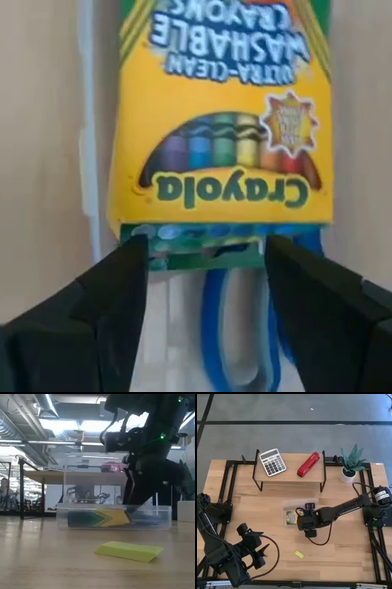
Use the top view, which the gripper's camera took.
How far across, left or right, is the yellow-green printed crayon box at 222,109 from the jaws? 4 mm to the right
I'm aiming for the blue-handled scissors at 240,316: left or right from here? Right
In the wrist camera's image, what's the vertical gap between the blue-handled scissors at 240,316 and the gripper's pointing direction? 47 mm down
How far forward along the approach axis does the blue-handled scissors at 240,316 sit relative to the gripper's fingertips? Around 29 mm
